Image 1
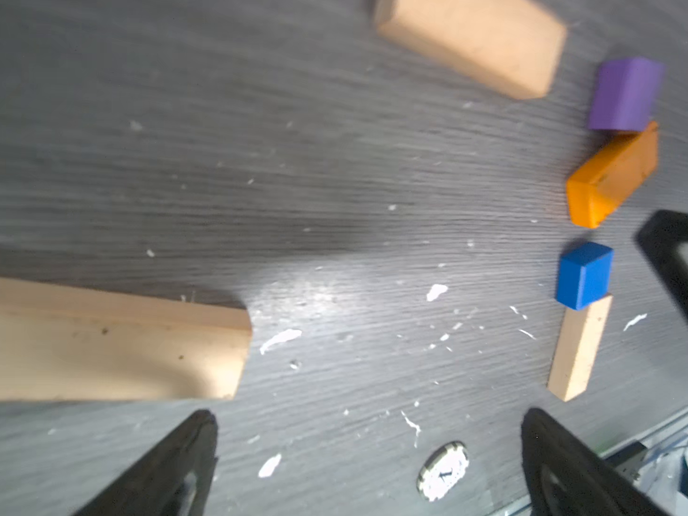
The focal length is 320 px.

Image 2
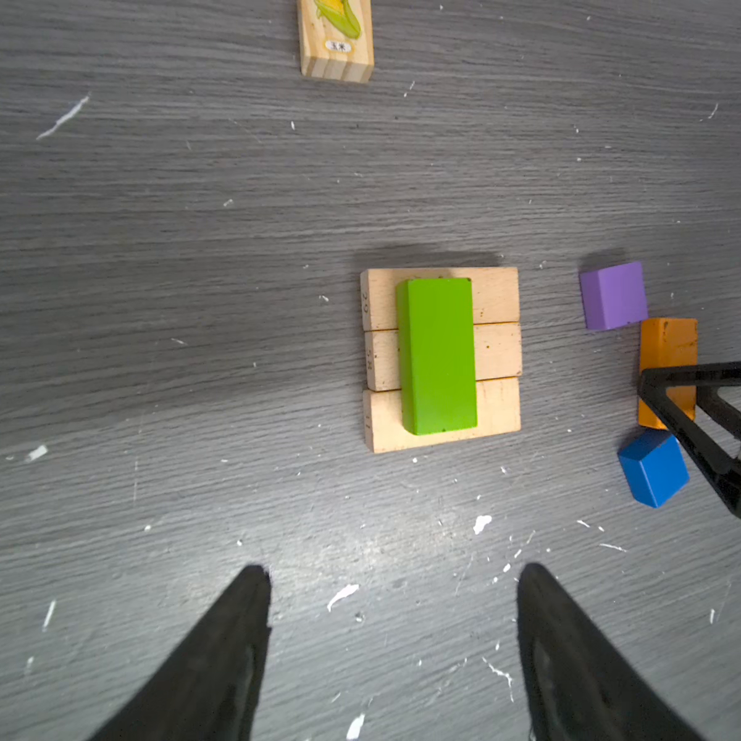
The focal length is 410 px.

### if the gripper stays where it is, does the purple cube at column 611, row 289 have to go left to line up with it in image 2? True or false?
True

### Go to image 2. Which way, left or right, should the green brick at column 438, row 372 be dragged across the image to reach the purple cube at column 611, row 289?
Right

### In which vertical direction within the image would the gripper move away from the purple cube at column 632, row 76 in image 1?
Down

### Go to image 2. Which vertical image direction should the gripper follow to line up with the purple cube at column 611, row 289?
Up

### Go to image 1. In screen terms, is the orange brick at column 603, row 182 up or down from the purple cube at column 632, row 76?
Down

